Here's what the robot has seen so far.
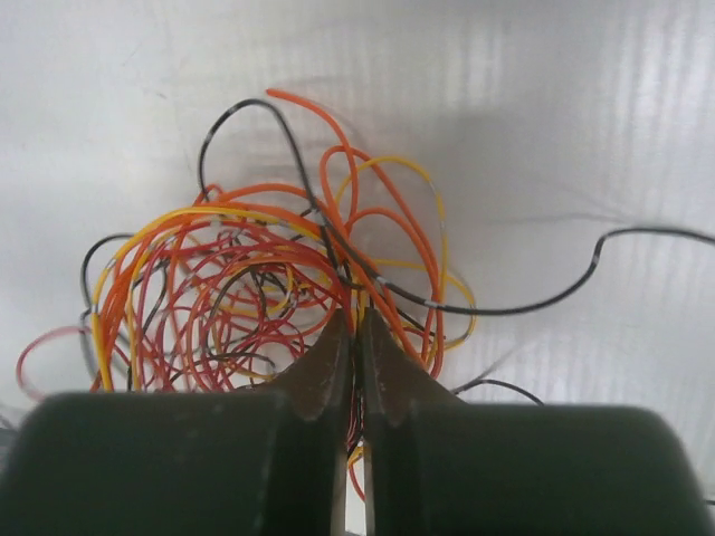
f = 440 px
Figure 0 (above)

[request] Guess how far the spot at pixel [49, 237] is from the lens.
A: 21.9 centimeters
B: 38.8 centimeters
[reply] A
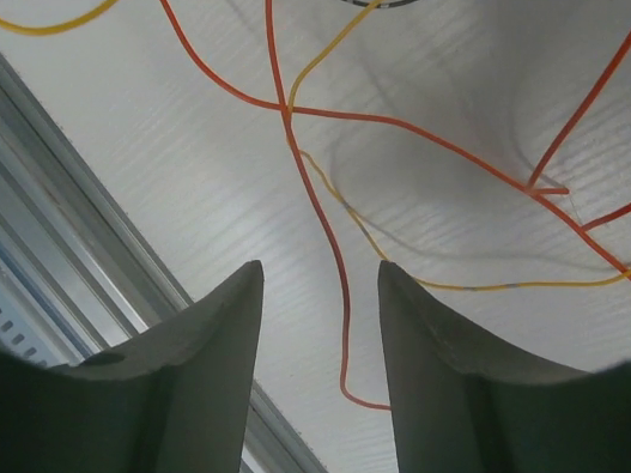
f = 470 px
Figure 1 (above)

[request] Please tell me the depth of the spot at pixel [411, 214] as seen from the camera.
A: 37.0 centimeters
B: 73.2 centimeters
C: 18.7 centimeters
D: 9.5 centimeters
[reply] C
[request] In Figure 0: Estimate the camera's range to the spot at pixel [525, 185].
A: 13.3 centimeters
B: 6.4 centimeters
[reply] A
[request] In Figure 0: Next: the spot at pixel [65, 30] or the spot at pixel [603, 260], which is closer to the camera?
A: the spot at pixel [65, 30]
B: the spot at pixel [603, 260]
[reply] B
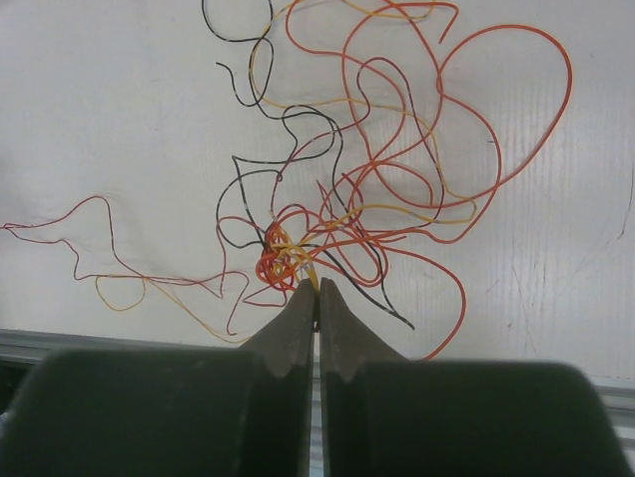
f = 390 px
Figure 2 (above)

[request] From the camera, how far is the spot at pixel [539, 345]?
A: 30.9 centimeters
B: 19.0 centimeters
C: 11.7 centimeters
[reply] A
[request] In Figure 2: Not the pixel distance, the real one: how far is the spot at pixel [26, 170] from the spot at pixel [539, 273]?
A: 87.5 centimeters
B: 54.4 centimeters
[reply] B
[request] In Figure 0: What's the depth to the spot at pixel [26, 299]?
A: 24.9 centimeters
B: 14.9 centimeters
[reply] A
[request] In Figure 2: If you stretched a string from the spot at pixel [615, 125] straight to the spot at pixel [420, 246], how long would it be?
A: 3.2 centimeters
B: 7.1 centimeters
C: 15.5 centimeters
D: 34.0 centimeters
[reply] C
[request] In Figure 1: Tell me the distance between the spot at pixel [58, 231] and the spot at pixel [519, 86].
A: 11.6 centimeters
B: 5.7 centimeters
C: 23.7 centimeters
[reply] C
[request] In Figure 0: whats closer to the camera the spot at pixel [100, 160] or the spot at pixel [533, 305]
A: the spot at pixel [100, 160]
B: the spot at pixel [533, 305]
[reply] B
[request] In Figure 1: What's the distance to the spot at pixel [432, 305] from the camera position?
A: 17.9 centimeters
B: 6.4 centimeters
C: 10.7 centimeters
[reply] C
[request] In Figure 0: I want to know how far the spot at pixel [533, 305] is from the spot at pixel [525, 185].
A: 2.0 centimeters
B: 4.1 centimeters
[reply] B
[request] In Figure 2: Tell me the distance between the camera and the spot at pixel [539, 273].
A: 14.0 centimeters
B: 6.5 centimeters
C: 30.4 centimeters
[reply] C
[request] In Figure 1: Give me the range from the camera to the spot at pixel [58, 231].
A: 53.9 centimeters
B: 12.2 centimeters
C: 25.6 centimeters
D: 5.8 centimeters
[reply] C
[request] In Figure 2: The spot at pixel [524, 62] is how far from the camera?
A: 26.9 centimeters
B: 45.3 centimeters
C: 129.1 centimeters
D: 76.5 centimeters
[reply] A
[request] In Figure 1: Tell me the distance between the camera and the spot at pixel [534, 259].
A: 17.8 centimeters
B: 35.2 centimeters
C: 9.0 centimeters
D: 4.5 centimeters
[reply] A
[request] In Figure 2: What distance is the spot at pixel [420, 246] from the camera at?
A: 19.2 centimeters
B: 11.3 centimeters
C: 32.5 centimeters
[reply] C
